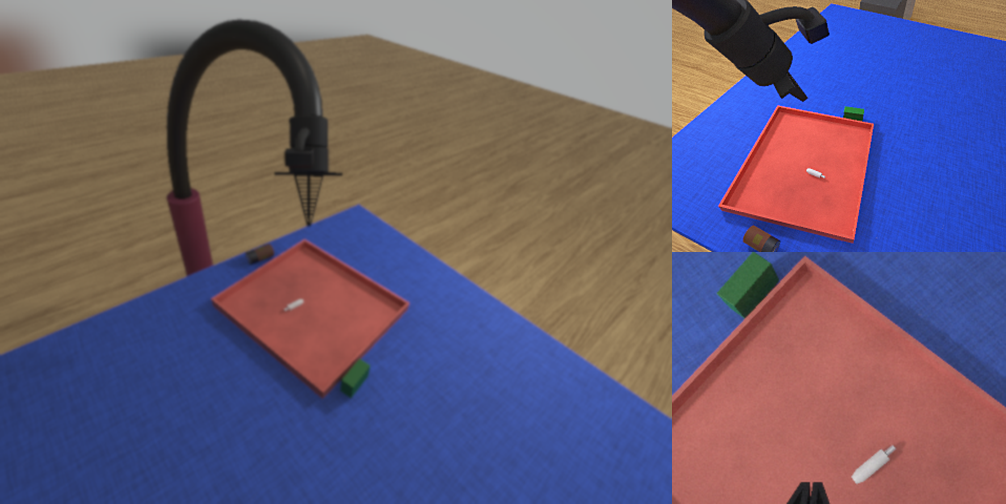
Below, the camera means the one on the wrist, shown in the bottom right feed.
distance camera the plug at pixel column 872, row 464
That's 31.7 cm.

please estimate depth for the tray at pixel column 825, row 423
33.9 cm from the camera.

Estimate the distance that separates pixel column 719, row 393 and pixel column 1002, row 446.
Roughly 27.4 cm in a straight line.

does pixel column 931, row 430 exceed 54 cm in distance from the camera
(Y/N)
N

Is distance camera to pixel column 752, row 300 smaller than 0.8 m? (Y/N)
Y

